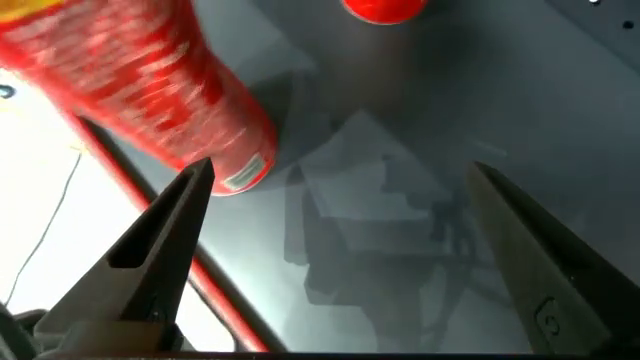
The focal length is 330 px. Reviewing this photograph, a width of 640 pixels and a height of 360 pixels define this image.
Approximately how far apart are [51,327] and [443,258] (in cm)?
19.6

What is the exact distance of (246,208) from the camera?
21.8 cm

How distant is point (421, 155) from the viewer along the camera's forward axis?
224 mm

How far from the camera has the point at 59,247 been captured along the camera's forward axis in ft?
0.72

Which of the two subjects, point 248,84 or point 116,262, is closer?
point 116,262

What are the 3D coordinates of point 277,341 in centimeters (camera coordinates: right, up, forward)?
(-2.5, -9.8, 19.7)

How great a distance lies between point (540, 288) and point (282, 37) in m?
0.23

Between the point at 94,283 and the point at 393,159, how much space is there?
0.19 m

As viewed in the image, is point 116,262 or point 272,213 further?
point 272,213

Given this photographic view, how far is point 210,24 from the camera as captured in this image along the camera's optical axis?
0.813 feet

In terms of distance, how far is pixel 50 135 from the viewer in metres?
0.24

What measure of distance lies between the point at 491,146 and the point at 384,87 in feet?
0.28

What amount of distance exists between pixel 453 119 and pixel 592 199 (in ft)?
0.34

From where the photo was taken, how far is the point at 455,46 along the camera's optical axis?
0.24 meters

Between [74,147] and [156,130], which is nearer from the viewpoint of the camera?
[156,130]

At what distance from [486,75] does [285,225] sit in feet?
0.59

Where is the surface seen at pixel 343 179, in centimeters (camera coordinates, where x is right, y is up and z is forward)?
(1.7, 0.0, 22.1)

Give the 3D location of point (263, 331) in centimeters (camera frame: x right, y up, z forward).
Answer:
(-3.4, -9.3, 19.9)

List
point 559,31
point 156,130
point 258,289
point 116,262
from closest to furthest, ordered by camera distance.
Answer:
point 116,262 → point 156,130 → point 258,289 → point 559,31

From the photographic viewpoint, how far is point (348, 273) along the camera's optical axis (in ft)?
0.68

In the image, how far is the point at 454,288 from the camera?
0.663 feet

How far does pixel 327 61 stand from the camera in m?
0.24

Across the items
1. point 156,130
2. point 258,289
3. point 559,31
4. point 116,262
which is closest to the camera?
point 116,262
